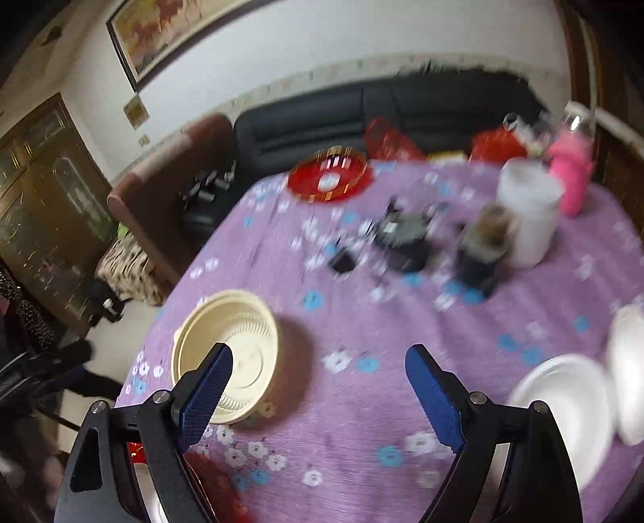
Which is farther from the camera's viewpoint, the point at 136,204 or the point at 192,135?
the point at 192,135

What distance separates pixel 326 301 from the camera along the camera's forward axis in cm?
29.5

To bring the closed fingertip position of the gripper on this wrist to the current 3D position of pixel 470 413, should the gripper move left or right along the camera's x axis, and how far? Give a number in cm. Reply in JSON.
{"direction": "right", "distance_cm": 4.9}

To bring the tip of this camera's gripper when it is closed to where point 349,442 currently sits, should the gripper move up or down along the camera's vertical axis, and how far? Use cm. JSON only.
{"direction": "down", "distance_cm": 11.1}

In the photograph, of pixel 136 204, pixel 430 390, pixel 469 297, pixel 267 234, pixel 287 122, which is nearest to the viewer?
pixel 430 390

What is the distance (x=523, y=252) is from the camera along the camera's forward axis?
21.5 cm

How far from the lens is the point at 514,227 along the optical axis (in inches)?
8.03

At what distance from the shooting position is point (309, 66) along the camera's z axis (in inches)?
41.66

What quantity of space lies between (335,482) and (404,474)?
6.1cm

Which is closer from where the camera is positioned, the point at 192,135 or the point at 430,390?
the point at 430,390

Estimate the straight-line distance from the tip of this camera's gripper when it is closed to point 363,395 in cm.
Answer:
11.8

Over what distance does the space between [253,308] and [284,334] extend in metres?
0.051

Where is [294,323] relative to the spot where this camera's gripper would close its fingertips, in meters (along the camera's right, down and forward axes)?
(-0.029, 0.017, 0.159)

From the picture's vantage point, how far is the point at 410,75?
888mm

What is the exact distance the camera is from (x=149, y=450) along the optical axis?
0.043 m

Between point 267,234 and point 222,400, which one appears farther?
point 267,234

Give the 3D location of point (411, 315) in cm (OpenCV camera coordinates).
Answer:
(10.0, 4.0, 24.9)

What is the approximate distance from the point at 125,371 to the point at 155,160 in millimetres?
1506

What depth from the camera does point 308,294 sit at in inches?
12.24

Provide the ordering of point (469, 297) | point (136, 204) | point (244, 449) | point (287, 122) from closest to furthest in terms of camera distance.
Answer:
1. point (244, 449)
2. point (469, 297)
3. point (136, 204)
4. point (287, 122)

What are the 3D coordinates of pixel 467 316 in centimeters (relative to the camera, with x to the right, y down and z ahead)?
(15.7, 4.0, 22.5)

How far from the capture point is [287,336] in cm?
27.9

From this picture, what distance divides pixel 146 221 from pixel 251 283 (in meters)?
1.044

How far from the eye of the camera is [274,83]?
46.55 inches

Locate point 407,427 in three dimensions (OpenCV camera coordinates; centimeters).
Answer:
(7.9, 13.2, 17.9)

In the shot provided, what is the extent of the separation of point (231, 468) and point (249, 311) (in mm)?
180

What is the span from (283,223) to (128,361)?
1861 mm
